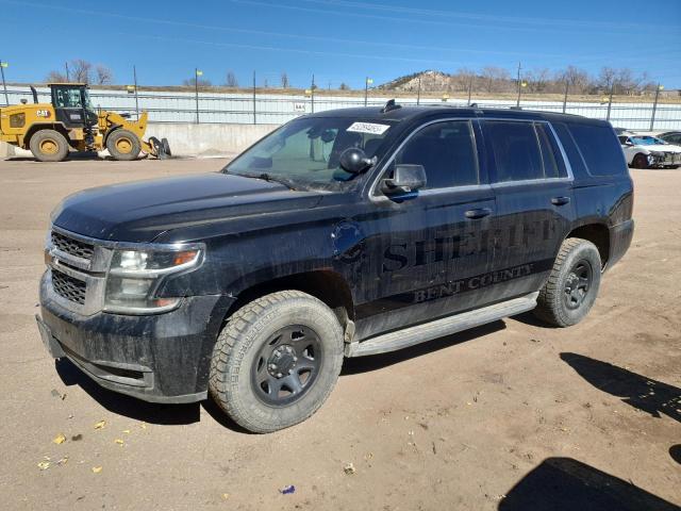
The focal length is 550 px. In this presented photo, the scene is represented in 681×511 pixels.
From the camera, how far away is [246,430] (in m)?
3.29

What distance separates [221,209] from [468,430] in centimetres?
200

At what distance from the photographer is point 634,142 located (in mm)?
23656

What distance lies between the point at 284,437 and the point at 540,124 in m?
3.37

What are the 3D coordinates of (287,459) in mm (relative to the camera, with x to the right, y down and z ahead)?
(-294, 1137, 3049)

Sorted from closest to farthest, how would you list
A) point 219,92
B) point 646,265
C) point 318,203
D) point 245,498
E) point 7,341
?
point 245,498
point 318,203
point 7,341
point 646,265
point 219,92

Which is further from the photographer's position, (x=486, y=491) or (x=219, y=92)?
(x=219, y=92)

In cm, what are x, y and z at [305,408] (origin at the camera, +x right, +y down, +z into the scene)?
(-21, 95, 338)

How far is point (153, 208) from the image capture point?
9.98 ft

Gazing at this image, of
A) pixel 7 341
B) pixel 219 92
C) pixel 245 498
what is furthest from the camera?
pixel 219 92

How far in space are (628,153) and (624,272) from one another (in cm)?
1870

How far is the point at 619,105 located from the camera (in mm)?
37656

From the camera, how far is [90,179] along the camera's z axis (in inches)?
601

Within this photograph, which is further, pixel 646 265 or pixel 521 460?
pixel 646 265

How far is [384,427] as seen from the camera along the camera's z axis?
11.1 feet

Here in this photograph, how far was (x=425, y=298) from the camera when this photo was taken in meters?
3.84

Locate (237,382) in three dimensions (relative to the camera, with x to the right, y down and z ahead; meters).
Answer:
(-0.57, 0.71, 3.04)

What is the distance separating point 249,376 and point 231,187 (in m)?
1.25

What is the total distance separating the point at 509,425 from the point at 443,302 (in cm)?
96

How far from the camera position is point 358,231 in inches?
132

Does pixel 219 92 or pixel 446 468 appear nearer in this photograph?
pixel 446 468

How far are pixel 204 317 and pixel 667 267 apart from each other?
6878 mm

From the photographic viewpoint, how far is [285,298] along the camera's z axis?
10.4 ft
